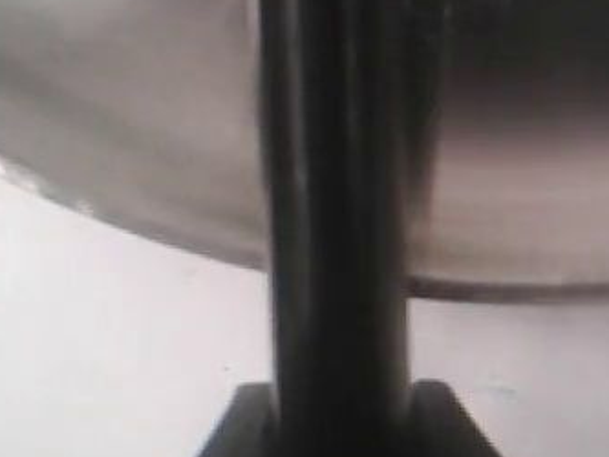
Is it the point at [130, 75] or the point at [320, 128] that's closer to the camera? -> It looks like the point at [320, 128] is nearer.
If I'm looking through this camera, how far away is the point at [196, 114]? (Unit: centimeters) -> Close to 13.5 cm.
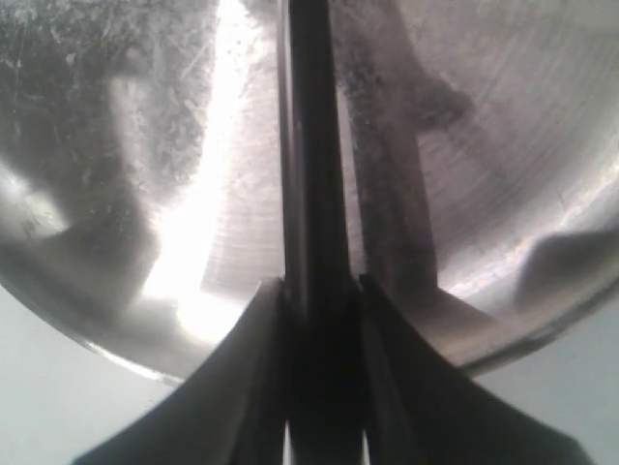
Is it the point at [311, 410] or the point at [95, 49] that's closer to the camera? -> It looks like the point at [311, 410] is nearer.
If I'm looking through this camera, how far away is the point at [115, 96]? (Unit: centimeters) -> Close to 15.3 cm.
